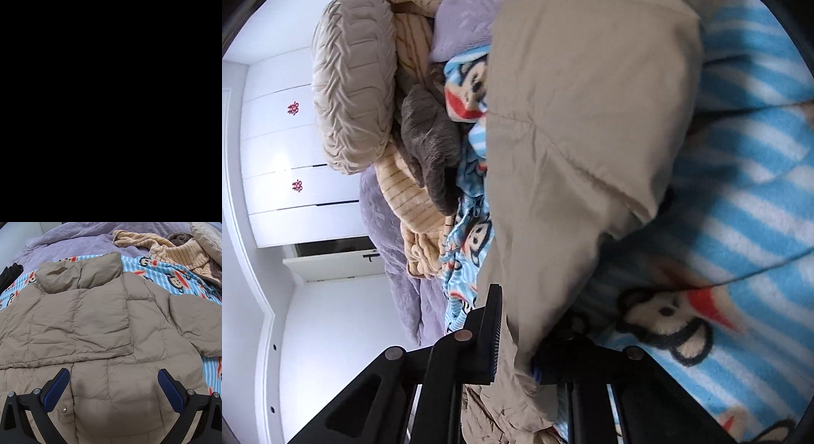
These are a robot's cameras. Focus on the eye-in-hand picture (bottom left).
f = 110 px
> Hey, which is nearer the camera, the jacket near (95, 324) or the surface at (113, 282)?
The jacket near (95, 324).
> camera distance: the surface at (71, 378) less than the surface at (40, 322)? True or false?
True.
> Check whether the distance from the camera to the surface at (109, 383) exceeds 0.09 metres. True or false?
True.
